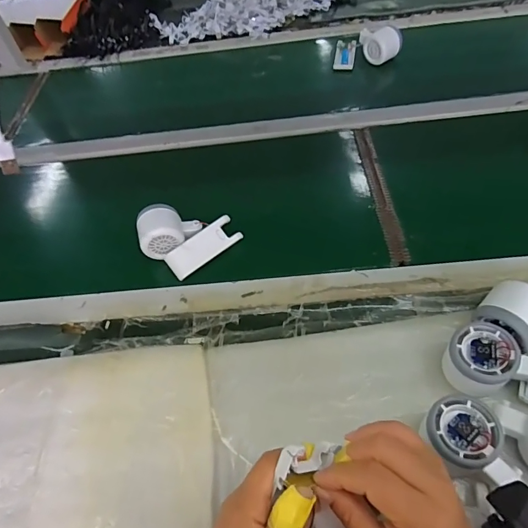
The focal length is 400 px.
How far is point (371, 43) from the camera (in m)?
0.782
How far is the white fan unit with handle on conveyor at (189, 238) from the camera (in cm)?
53.9
